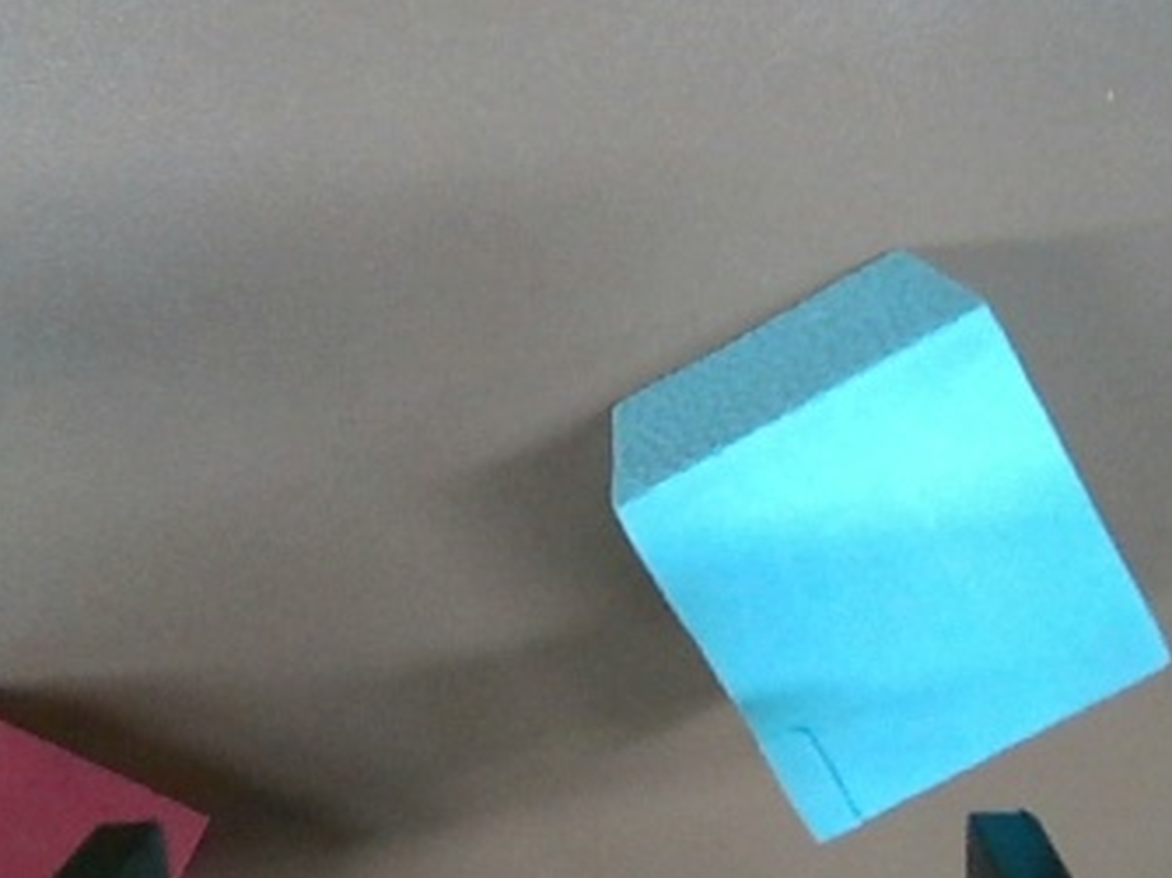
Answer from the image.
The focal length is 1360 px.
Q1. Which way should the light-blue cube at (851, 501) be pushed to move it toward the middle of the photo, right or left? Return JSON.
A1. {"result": "left"}

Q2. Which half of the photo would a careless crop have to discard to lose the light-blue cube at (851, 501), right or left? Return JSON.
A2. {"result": "right"}

